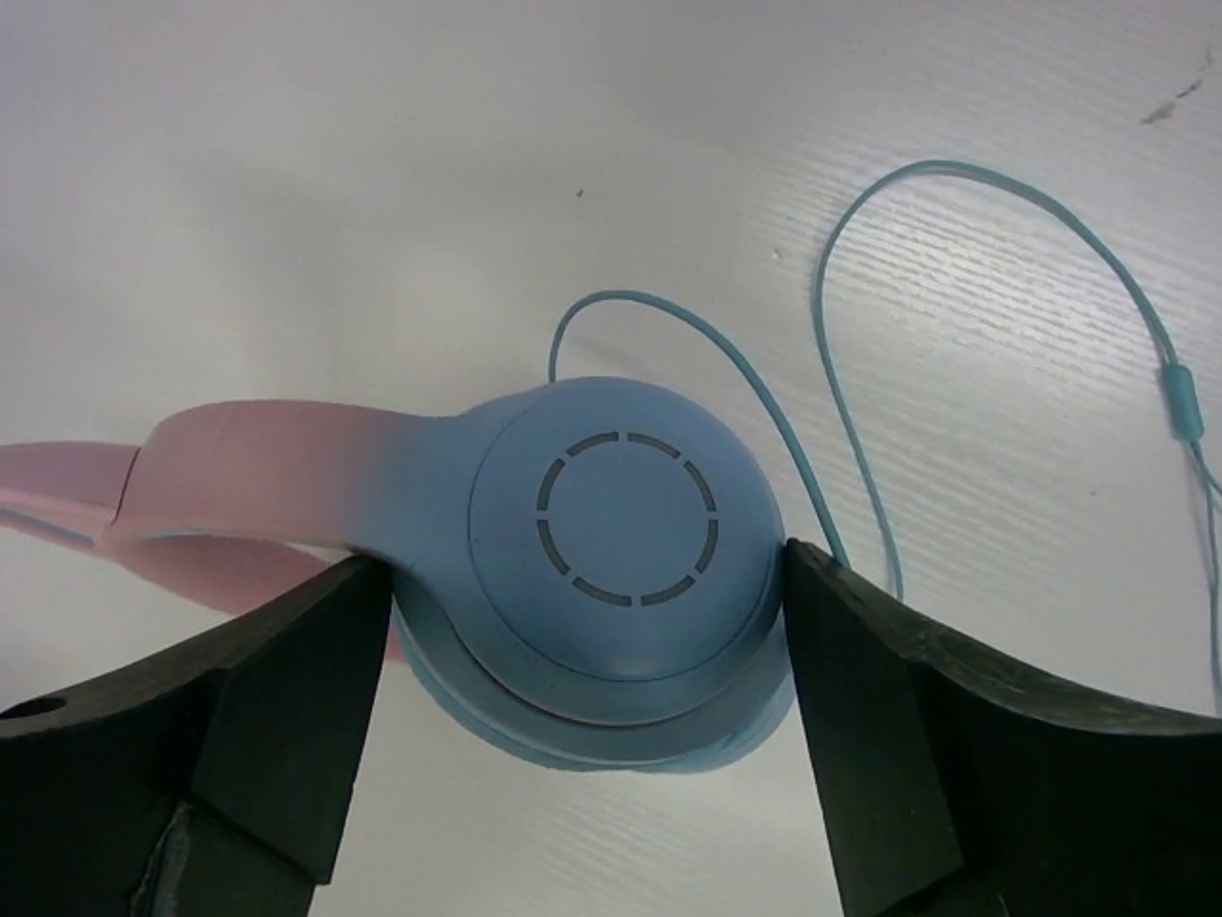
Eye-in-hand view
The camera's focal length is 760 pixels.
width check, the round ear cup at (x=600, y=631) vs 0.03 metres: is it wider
yes
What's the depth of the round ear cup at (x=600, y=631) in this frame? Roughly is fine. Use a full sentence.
Looking through the camera, the round ear cup at (x=600, y=631) is about 0.13 metres away.
